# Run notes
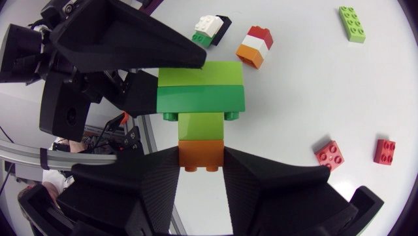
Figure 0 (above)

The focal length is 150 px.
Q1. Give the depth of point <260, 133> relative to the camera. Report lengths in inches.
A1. 7.9

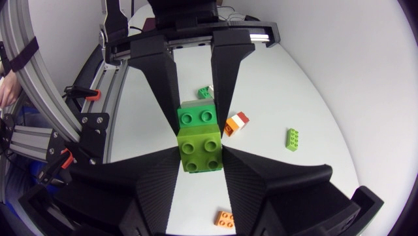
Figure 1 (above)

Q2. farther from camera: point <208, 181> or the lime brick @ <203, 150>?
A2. point <208, 181>

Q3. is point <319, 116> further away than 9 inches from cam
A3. Yep

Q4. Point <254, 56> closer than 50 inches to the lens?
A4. Yep

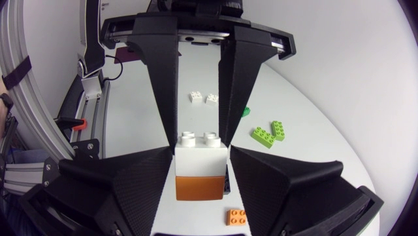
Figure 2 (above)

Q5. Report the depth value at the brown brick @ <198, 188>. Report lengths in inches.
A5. 3.3

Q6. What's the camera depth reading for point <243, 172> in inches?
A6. 3.2

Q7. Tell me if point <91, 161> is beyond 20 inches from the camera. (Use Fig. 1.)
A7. Nope

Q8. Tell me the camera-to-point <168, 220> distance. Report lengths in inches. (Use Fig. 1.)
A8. 8.3

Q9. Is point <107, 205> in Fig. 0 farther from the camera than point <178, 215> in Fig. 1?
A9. Nope

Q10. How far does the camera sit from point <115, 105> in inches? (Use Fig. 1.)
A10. 12.0

